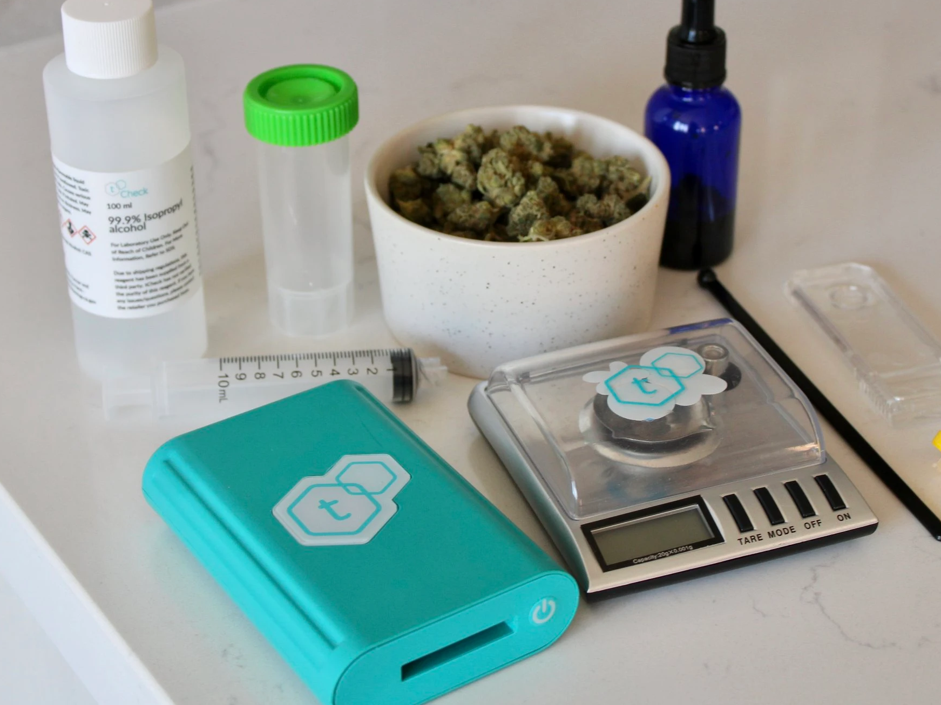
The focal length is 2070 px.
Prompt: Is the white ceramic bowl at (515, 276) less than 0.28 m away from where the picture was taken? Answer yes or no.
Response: no

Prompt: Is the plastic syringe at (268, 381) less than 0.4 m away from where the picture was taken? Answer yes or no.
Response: no

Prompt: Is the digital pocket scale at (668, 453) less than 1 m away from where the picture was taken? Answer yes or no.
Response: yes

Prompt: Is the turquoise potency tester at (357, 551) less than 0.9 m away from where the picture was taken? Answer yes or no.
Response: yes

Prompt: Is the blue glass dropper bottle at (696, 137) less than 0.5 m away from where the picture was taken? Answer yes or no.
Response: no

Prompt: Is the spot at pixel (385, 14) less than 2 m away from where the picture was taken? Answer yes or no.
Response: yes

